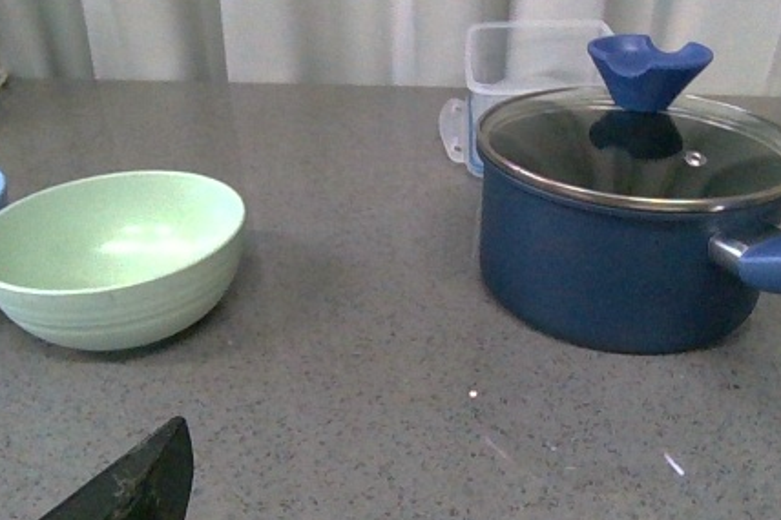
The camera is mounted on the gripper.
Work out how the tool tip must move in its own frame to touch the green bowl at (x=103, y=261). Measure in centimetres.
Left: 19.6 centimetres / down: 13.8 centimetres / forward: 29.8 centimetres
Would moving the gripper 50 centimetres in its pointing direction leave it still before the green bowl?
No
